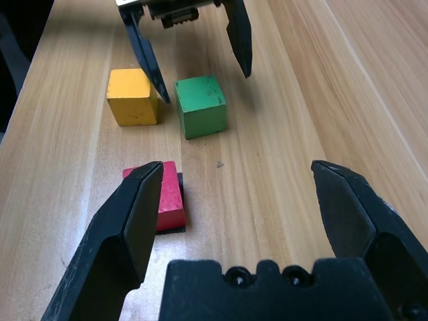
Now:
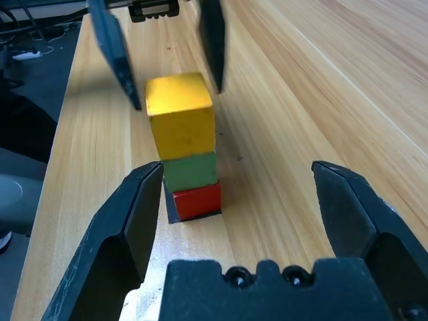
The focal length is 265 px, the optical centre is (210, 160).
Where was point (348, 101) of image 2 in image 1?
[361, 107]
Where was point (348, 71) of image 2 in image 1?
[370, 68]
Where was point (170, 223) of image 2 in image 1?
hidden
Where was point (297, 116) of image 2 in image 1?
[298, 118]
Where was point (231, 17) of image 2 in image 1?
out of view
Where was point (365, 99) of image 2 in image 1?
[382, 109]
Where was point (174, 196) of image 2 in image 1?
hidden
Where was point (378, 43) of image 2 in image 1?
[417, 33]
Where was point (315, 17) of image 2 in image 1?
out of view
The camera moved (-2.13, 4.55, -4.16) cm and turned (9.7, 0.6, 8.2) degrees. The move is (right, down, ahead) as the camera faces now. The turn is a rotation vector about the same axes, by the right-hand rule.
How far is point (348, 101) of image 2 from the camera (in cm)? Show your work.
In image 1: (361, 107)
Lens distortion: small
With the camera's turn undone = (361, 107) rotated by (-9.7, -0.6, -8.2) degrees = (348, 133)
Disparity in y = 133 - 101 = 32 px
Pixels from centre = 133 - 160 = -27 px
Depth = (focal length · move down - pixels from centre · move ahead) / disparity = (265 · 4.55 - (-27) · (-4.16)) / 32 = (1205.75 - 112.32) / 32 = 1093.43 / 32 = 34.2 cm
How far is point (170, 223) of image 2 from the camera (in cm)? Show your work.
In image 1: hidden, so can't triangulate
Estimated depth ≈ 23.7 cm
